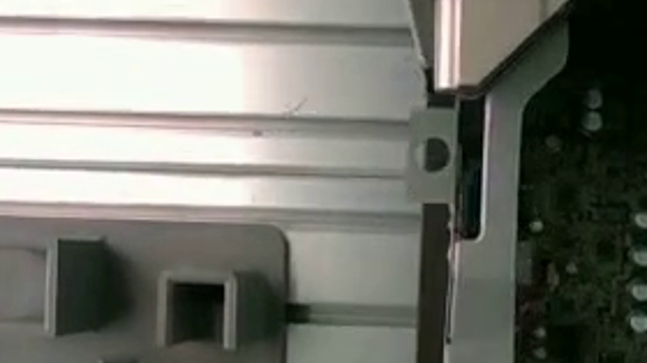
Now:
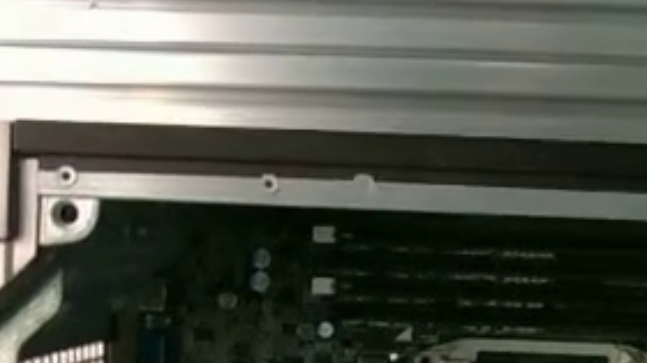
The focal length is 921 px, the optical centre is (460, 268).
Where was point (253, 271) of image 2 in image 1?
[585, 112]
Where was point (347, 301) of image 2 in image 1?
out of view
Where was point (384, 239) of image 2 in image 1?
out of view
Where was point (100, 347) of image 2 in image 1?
hidden
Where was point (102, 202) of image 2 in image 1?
out of view
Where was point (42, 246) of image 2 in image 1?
out of view
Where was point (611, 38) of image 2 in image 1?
out of view
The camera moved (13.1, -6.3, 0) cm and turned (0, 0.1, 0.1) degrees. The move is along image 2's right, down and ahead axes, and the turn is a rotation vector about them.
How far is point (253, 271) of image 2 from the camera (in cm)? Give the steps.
In image 1: (585, 112)
Lens distortion: small
Corrected for the turn = (585, 112) rotated by (0, -0.1, -0.1) degrees = (583, 112)
Parallax in x = 583 - 253 = 330 px
Pixels from centre = 583 - 460 = 123 px
Depth = (focal length · move right - pixels from centre · move ahead) / parallax = (921 · 13.1 - 123 · 0) / 330 = (12065.1 - 0) / 330 = 12065.1 / 330 = 36.6 cm
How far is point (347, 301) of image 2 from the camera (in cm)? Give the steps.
In image 1: out of view, so can't triangulate
Depth ≈ 36.8 cm
